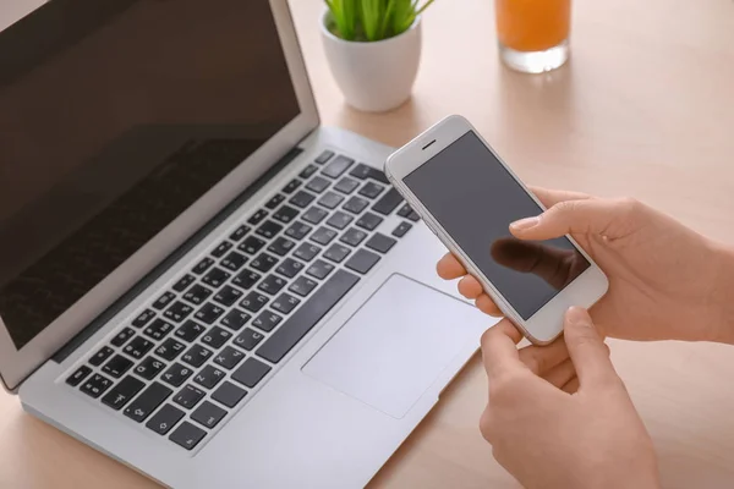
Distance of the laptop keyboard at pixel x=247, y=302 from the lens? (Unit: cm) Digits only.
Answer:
95.9
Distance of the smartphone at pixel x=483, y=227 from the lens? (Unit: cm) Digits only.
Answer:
89.1
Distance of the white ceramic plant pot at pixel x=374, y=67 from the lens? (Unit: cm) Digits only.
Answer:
106.0
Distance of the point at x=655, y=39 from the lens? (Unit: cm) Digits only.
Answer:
111.6
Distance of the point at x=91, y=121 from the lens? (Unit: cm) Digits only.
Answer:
93.4
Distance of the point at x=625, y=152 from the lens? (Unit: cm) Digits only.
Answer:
103.1
